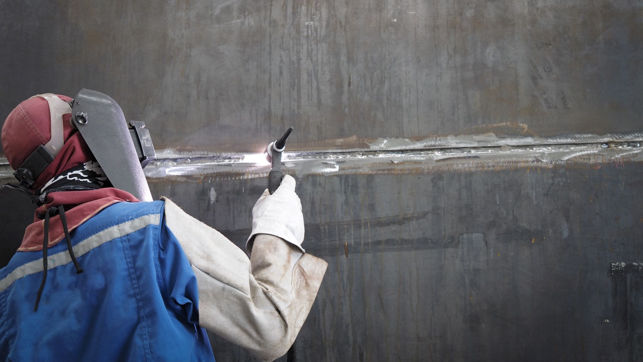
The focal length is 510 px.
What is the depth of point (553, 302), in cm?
147.8
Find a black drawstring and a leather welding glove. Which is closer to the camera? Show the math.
Black drawstring: pixel (46, 244), depth ~ 94.3 cm
Leather welding glove: pixel (279, 215), depth ~ 115.1 cm
Compare the depths: 94.3 < 115.1
Closer to the camera: black drawstring
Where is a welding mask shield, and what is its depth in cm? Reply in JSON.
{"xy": [114, 141], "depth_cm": 117.2}
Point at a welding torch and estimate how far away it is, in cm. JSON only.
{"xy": [276, 161], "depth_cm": 143.2}
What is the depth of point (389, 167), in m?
1.530
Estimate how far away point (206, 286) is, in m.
0.962
